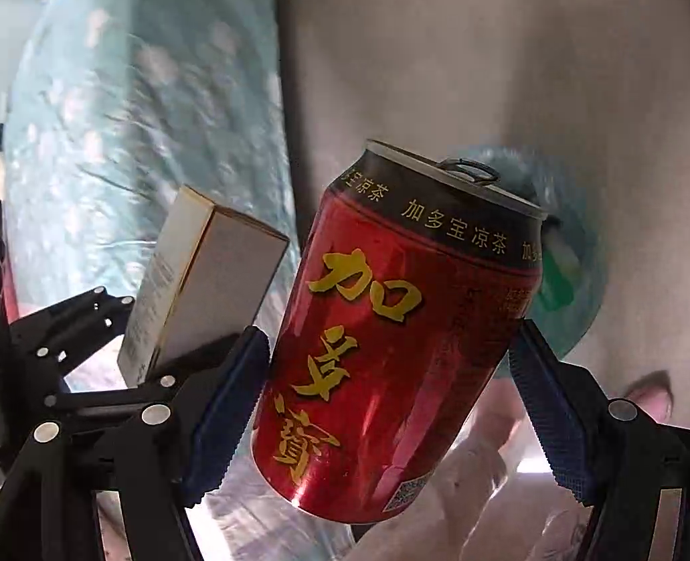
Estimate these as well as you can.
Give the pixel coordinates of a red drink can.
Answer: <417, 274>
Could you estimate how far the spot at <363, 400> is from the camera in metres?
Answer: about 0.094 m
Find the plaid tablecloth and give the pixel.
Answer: not found
